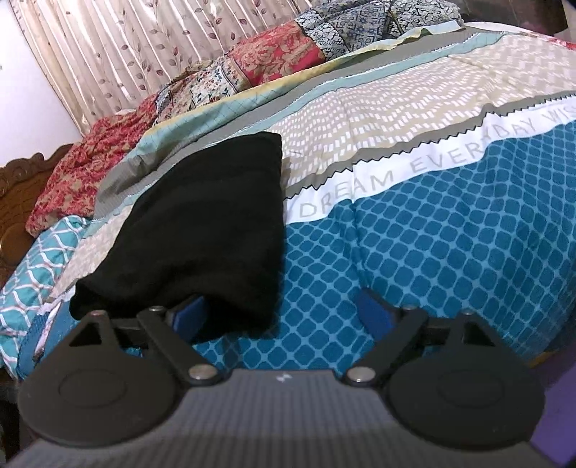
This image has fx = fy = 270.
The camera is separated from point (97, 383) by 44 millimetres.
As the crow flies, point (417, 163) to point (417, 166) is 4 millimetres.
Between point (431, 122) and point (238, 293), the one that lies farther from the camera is point (431, 122).
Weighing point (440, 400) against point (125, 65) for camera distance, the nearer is point (440, 400).
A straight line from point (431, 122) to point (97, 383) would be 289 millimetres long.
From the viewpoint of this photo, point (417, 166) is 183 millimetres away.
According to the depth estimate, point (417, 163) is 185 millimetres from the camera.
